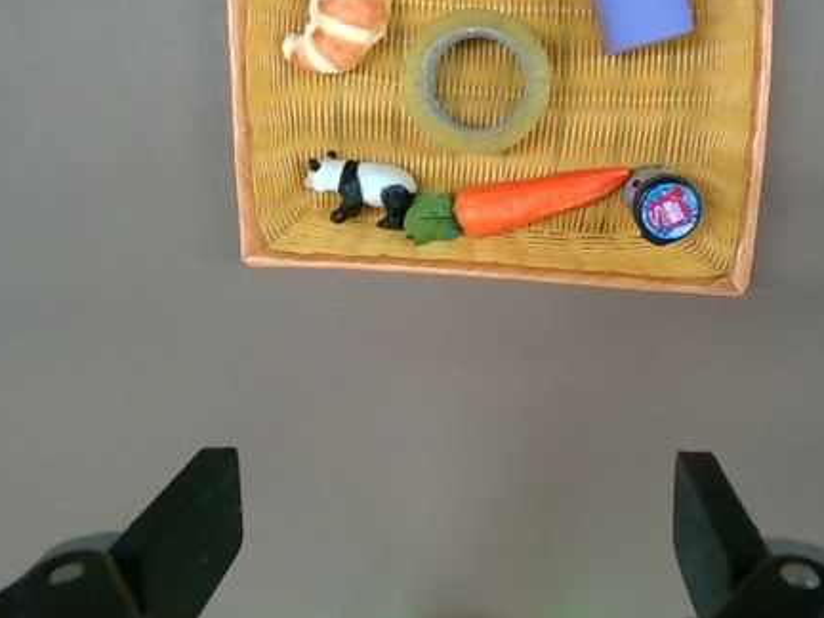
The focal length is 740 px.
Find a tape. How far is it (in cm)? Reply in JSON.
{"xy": [462, 25], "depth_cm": 56.2}
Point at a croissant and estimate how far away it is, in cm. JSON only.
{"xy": [351, 2], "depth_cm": 55.7}
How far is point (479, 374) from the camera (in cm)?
65.3
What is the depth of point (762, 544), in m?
0.12
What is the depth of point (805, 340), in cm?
63.7
